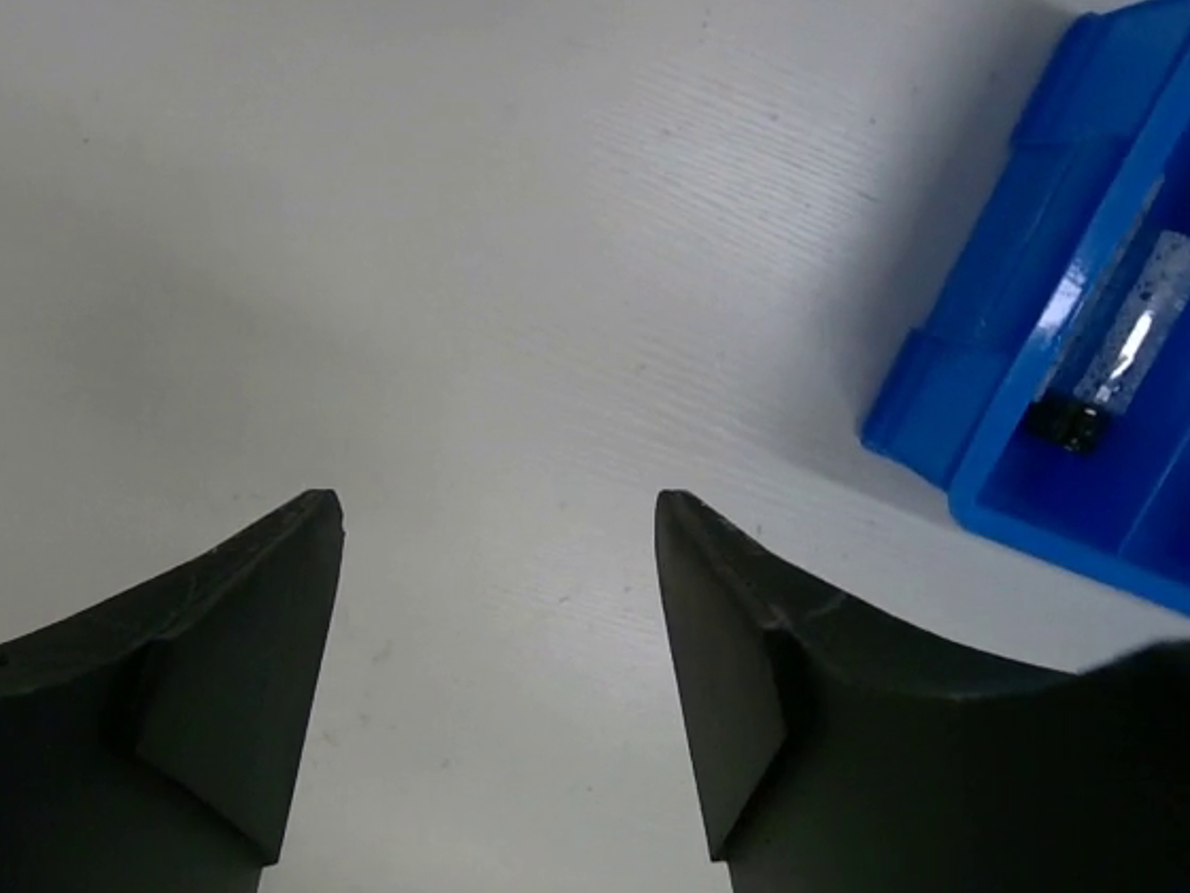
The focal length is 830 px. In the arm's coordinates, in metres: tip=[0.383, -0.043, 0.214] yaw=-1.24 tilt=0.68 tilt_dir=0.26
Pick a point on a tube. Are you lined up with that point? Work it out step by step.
Tube: at (1129, 334)
Spot straight below the gripper: (482, 354)
Error right in the picture ≈ 0.250 m
Error up in the picture ≈ 0.009 m
Picture right, in the arm's axes = (cos(yaw), sin(yaw)) = (cos(-1.24), sin(-1.24)) = (0.325, -0.946)
Picture up, in the arm's axes = (-sin(yaw), cos(yaw)) = (0.946, 0.325)
Move = error right · picture right + error up · picture up = 0.250 · (0.325, -0.946) + 0.009 · (0.946, 0.325) = (0.090, -0.234) m
Goal = tip + move = (0.383, -0.043) + (0.090, -0.234) = (0.473, -0.277) m
Distance to move = √(0.090² + (-0.234)²) = 0.251 m
Lined up (within 0.02 m)? 0.251 ≥ 0.02, so no
